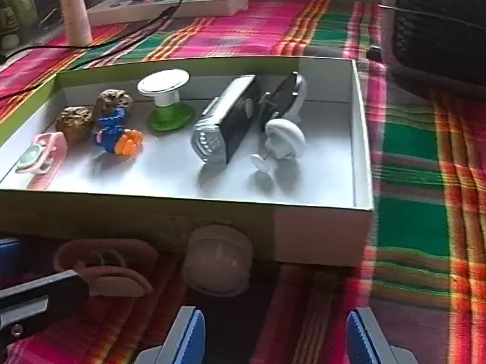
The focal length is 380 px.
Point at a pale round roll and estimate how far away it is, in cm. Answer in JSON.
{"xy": [217, 265], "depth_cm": 14.0}
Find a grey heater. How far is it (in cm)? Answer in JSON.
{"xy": [456, 13], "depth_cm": 22.3}
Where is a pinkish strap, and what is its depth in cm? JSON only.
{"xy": [106, 271], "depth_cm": 14.7}
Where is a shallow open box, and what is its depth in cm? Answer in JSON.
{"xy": [312, 234], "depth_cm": 14.9}
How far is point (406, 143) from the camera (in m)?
0.226
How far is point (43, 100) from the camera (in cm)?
25.0
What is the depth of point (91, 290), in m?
0.149
